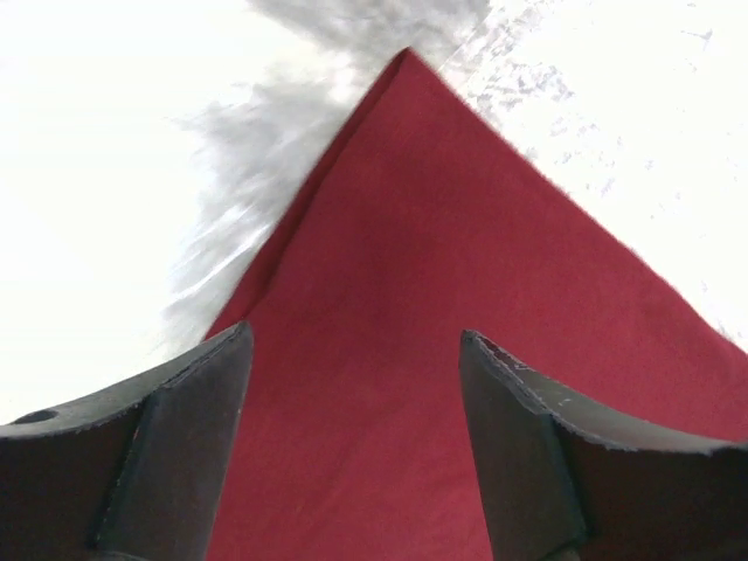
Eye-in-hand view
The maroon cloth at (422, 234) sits 10.0 cm from the gripper's fingertips.
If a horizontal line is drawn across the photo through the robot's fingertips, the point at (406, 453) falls below it.
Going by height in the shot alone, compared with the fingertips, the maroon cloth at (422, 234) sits higher.
